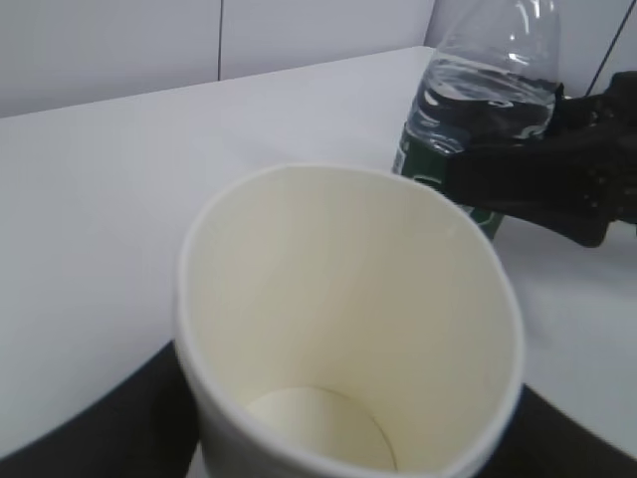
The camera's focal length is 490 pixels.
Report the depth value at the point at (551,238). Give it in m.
0.336 m
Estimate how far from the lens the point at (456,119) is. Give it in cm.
21.2 cm
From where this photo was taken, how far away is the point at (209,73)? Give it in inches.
18.5 in
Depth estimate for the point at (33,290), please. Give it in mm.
220 mm
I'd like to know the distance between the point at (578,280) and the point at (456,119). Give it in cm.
15.5 cm
